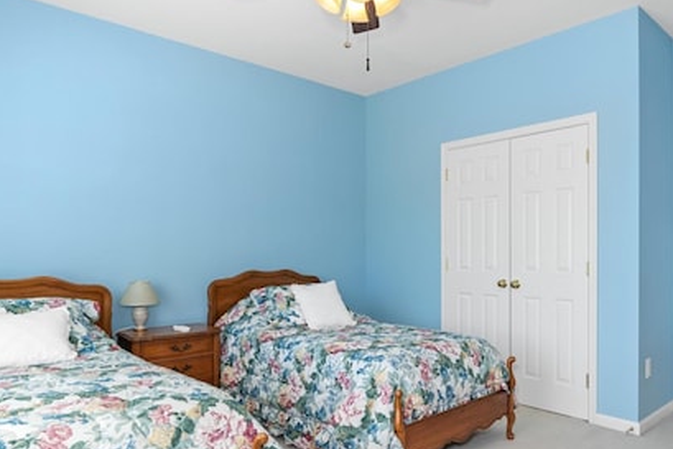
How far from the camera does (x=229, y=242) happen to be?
433 cm

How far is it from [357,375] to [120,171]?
228cm

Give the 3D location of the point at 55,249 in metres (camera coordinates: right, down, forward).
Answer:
(-1.79, 0.17, 3.52)

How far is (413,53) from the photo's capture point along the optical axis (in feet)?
13.8

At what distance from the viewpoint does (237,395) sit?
12.1ft

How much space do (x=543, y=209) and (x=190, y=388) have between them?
2.85 meters

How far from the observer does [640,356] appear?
3239mm

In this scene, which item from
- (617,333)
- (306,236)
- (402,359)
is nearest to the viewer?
(402,359)

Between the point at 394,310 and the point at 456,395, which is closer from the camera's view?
the point at 456,395

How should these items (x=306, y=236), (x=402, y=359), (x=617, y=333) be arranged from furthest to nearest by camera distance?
1. (x=306, y=236)
2. (x=617, y=333)
3. (x=402, y=359)

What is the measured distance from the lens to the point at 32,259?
3.44 metres

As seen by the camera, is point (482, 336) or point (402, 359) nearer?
point (402, 359)

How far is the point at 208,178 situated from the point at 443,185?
1991mm

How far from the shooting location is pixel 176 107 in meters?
4.11

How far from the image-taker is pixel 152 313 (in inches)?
154

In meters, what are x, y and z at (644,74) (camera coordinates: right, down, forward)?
(2.06, -1.00, 3.36)

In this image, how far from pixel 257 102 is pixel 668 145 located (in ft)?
10.7

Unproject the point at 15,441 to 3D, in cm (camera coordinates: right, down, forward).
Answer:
(-97, 66, 164)

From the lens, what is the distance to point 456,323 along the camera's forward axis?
175 inches

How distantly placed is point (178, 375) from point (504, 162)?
9.61 ft

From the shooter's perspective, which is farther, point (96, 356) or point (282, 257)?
point (282, 257)

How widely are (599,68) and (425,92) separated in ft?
5.35

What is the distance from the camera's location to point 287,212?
4686mm
